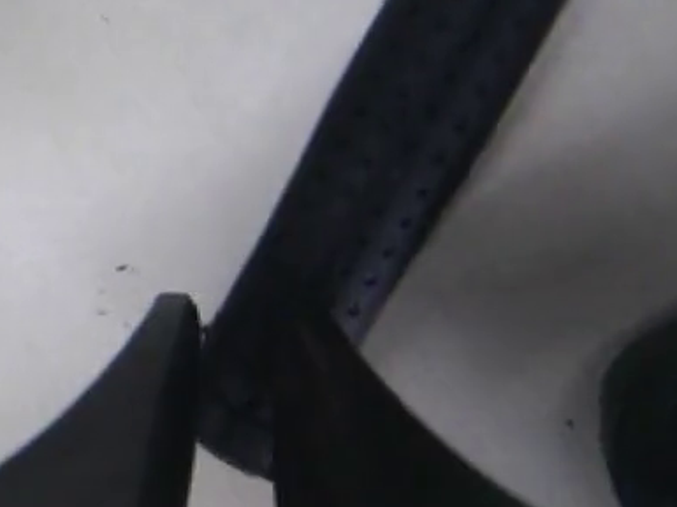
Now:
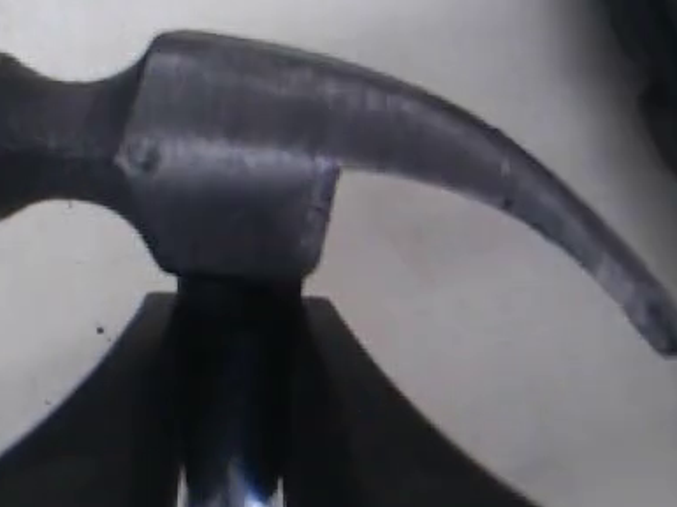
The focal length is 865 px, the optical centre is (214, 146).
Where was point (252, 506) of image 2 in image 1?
out of view
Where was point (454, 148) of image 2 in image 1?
moved
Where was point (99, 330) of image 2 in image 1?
out of view
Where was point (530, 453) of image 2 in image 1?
out of view
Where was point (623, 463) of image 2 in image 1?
out of view
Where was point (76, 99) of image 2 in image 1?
moved
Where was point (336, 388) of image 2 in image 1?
on the gripper
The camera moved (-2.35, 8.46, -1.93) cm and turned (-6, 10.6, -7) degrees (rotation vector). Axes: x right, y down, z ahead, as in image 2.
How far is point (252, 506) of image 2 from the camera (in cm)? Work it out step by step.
Match in image 1: out of view, so can't triangulate
Depth by eye ≈ 11.0 cm
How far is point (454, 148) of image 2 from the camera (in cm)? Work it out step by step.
Match in image 1: it moved, so can't triangulate
Depth by eye ≈ 10.1 cm
